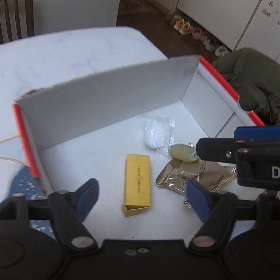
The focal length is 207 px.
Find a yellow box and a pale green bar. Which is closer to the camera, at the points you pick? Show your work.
Yellow box: at (137, 183), depth ~ 24.7 cm
Pale green bar: at (182, 153), depth ~ 28.8 cm
Comparison: 24.7 < 28.8
Answer: yellow box
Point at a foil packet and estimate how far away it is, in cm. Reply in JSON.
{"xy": [203, 174], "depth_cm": 25.2}
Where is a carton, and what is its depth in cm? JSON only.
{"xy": [104, 101], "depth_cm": 27.4}
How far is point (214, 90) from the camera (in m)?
0.306
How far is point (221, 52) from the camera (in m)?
1.973
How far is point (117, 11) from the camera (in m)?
1.158
